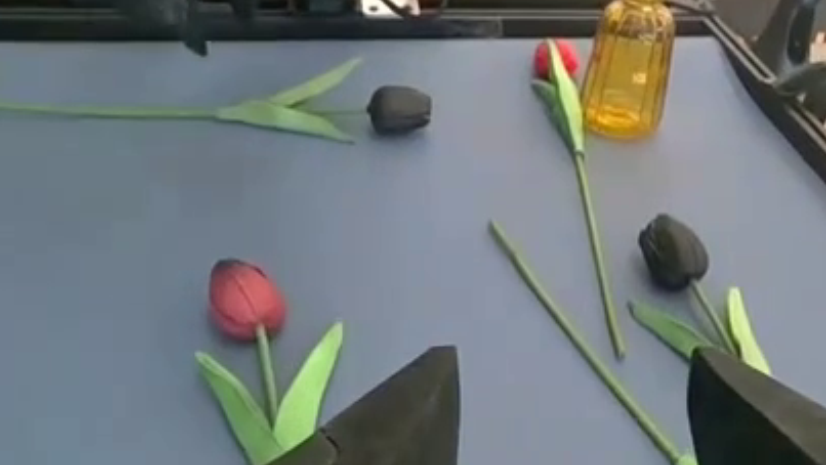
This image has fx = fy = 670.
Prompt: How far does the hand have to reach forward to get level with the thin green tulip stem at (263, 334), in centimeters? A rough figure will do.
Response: 21 cm

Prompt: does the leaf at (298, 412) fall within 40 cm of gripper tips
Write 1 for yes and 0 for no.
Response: 1

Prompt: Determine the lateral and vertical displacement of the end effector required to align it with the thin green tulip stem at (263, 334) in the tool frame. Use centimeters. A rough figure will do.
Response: 14 cm to the left, 9 cm down

